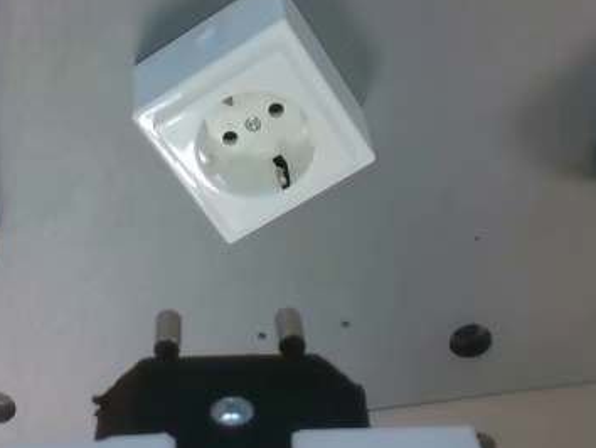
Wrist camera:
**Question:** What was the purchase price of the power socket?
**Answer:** The photo cannot show its price.

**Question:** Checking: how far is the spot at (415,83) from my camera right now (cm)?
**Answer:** 38.7 cm.

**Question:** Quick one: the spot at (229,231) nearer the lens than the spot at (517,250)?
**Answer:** Yes.

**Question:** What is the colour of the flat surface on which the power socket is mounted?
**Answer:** The surface is grey.

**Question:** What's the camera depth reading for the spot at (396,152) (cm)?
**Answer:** 40.0 cm.

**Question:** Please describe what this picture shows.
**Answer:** The picture shows a white power socket in a square housing on a grey panel with several holes, with a black gripper carrying two metal pins at the bottom edge.

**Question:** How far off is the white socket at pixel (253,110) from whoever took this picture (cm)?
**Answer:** 35.1 cm.

